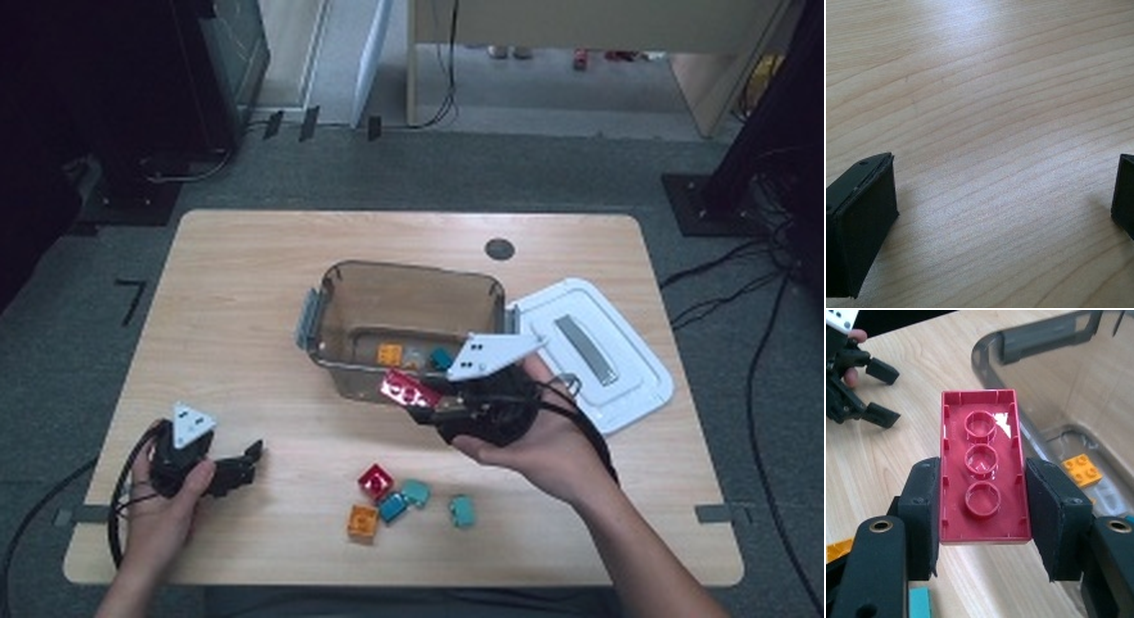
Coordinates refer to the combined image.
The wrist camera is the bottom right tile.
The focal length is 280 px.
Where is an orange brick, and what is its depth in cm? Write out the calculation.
Pixel: (1081, 468)
Edges: (1072, 457), (1093, 484)
Size in pixels = sqrt((1093 - 1072)^2 + (484 - 457)^2) = 34 px
True size ≈ 3.3 cm
Distance from the camera = focal length * true size / size in pixels = 280 * 3.3 / 34 = 27.2 cm
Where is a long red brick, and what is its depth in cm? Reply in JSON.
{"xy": [983, 464], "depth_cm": 10.9}
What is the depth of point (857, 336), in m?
0.353
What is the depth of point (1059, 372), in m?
0.273
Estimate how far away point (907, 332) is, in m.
0.463
